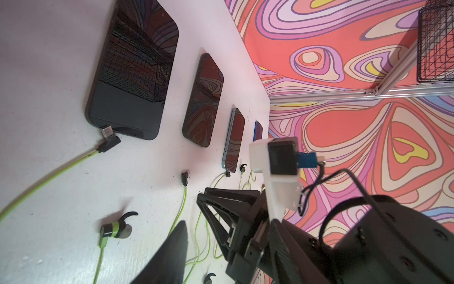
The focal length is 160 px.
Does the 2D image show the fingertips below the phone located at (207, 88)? yes
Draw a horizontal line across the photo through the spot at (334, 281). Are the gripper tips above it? yes
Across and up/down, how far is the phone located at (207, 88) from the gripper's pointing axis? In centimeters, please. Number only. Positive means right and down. (-3.7, -3.6)
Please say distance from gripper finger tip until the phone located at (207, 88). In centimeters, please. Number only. 23.7
